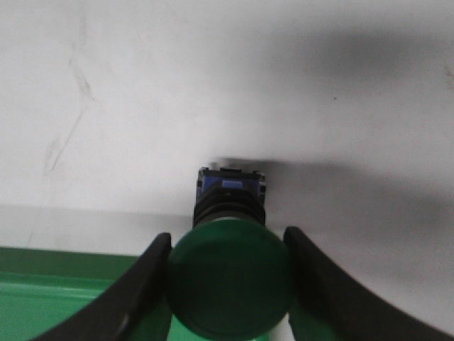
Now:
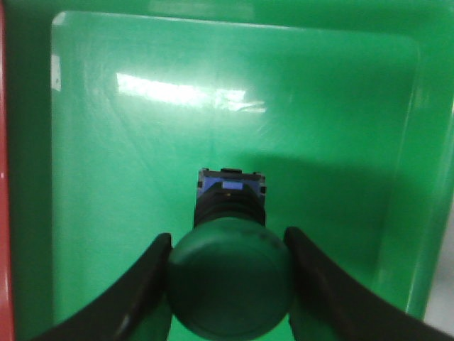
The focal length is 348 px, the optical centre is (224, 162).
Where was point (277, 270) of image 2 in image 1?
moved
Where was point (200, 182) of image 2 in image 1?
moved
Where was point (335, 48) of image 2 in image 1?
hidden
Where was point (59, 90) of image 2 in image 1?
out of view
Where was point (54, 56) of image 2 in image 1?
out of view
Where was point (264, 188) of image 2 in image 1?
moved
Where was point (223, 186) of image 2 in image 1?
moved
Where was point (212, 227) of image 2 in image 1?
moved
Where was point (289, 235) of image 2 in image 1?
on the gripper
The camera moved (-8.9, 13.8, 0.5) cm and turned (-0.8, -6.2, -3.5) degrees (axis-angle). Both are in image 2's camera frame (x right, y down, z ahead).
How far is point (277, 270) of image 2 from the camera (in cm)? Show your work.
In image 1: it moved, so can't triangulate
Depth: about 9.8 cm
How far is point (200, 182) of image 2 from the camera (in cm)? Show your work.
In image 1: it moved, so can't triangulate
Depth: about 15.0 cm
